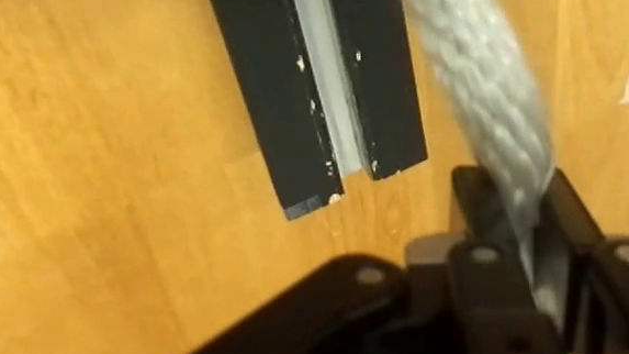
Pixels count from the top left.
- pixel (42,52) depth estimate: 33 centimeters
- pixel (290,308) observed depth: 11 centimeters
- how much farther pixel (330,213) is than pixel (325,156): 10 centimeters
